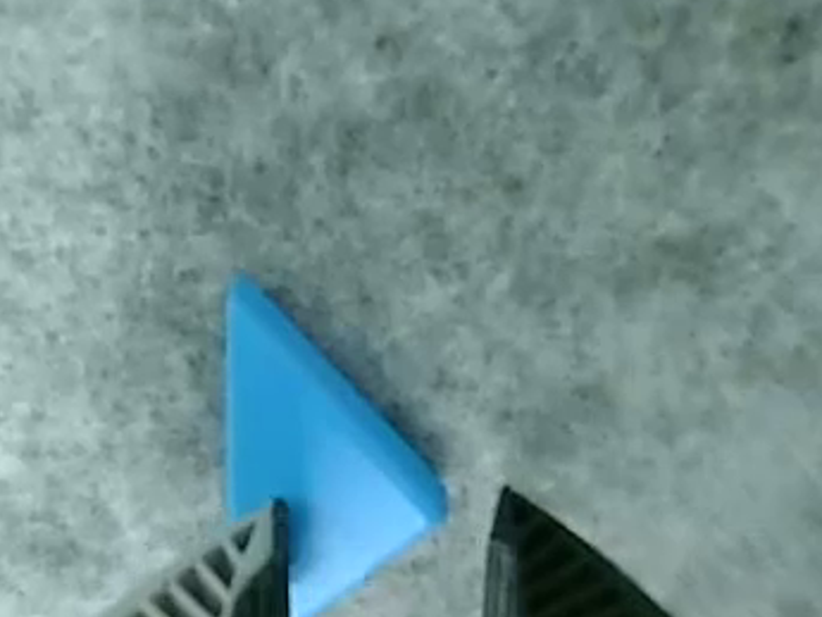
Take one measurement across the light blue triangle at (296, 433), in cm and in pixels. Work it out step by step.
Actual size: about 1.7 cm
Endpoints: (227, 488), (354, 388)
Size in the image = sqrt((354 - 227)^2 + (488 - 388)^2) = 162 px
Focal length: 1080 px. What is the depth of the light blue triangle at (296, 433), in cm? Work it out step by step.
Depth = focal length * actual size / size in the image = 1080 * 1.7 / 162 = 11.3 cm
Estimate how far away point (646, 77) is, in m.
0.102
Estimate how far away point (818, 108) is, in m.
0.103
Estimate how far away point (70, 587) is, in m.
0.124
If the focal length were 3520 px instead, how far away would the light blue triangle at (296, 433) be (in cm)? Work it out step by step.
Depth = focal length * actual size / size in the image = 3520 * 1.7 / 162 = 36.9 cm
